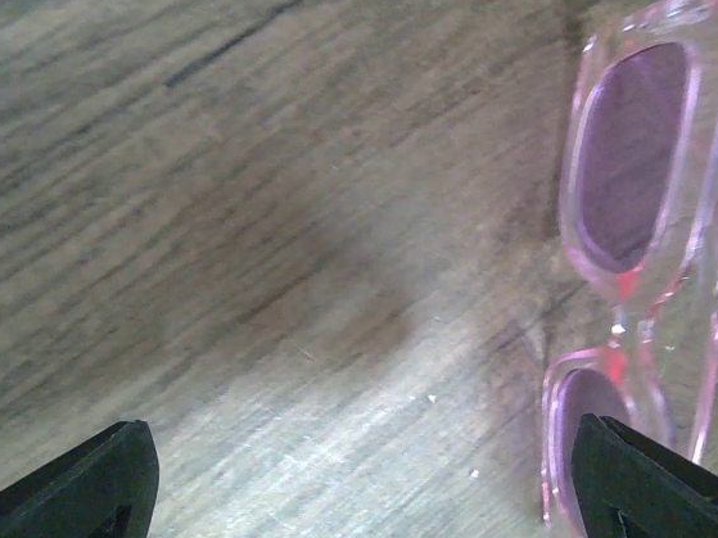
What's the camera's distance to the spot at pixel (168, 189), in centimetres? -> about 11.4cm
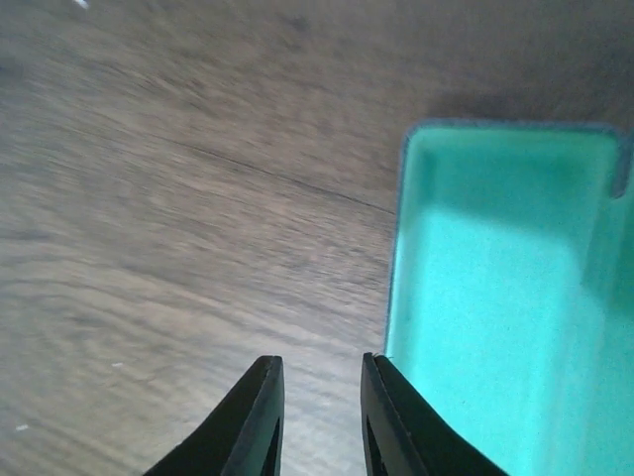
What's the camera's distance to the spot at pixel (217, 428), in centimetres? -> about 5.9cm
